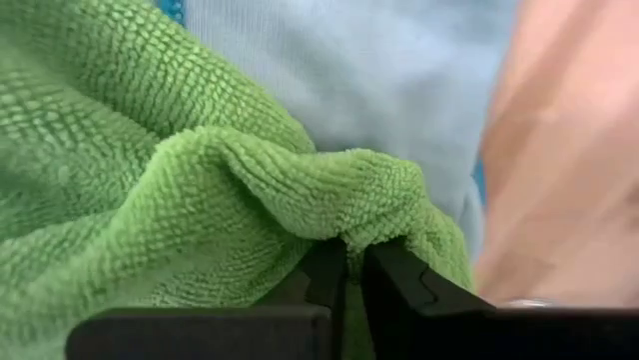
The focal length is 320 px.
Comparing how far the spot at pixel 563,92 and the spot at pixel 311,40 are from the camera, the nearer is the spot at pixel 311,40.
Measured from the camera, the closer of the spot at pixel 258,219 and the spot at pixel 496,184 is the spot at pixel 258,219.
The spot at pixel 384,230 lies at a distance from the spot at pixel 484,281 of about 11.2 cm.
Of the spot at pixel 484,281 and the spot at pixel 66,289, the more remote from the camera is the spot at pixel 484,281.
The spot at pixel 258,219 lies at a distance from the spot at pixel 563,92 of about 11.8 cm.
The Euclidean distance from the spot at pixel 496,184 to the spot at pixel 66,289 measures 15.1 cm.
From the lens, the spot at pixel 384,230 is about 8.9 cm away.
